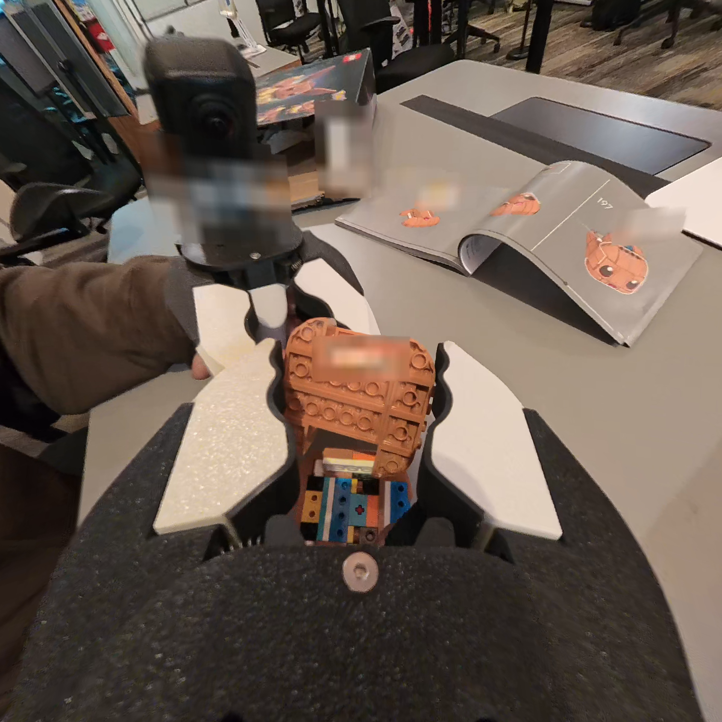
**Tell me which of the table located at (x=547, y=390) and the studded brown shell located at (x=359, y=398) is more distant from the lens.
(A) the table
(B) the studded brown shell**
A

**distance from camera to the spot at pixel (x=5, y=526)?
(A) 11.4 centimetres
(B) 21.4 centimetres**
B

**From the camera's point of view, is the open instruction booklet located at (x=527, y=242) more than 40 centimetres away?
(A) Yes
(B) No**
B

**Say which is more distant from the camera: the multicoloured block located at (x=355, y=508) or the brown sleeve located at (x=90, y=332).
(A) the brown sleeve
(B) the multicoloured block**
A

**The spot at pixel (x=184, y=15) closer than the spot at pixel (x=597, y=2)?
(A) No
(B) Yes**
A

